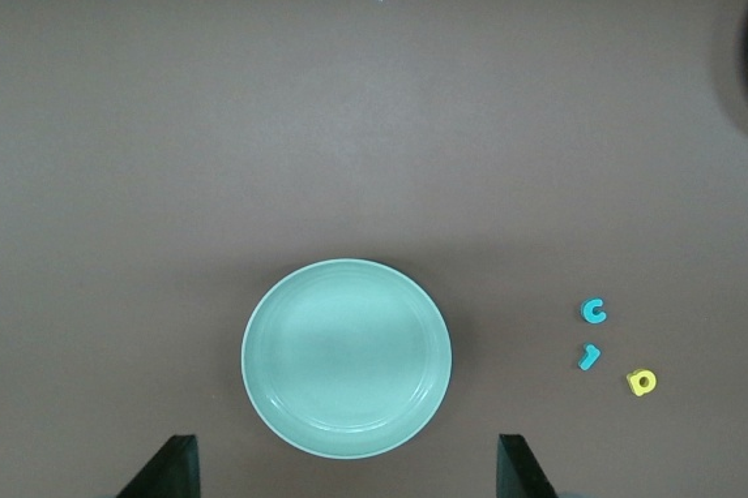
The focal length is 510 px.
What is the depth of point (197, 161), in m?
0.47
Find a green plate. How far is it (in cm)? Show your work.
Location: (346, 359)
Opposite edges: (242, 359), (451, 359)
Size in the image = 451 - 242 = 209 px
True size: about 19.7 cm
Depth = focal length * true size / size in the image = 510 * 19.7 / 209 = 48.1 cm
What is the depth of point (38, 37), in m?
0.45
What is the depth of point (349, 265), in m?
0.47
